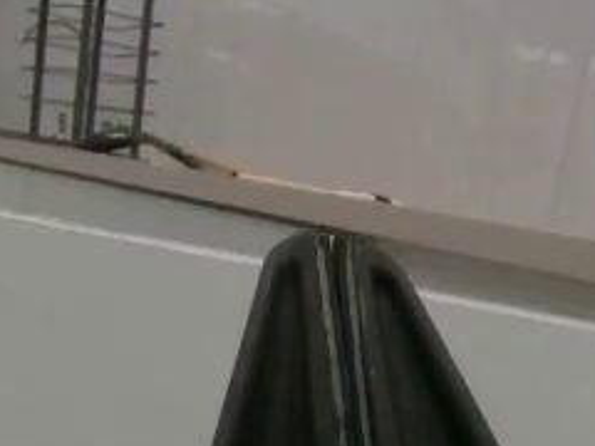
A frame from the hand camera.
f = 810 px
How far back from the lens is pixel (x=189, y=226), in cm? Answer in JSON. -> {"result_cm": 42}
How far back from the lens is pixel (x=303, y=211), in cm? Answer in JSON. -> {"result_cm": 35}
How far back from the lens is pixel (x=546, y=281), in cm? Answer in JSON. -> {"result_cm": 27}
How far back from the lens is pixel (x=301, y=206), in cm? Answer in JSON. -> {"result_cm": 36}
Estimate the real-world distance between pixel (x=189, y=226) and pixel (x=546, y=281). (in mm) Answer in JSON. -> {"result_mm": 202}
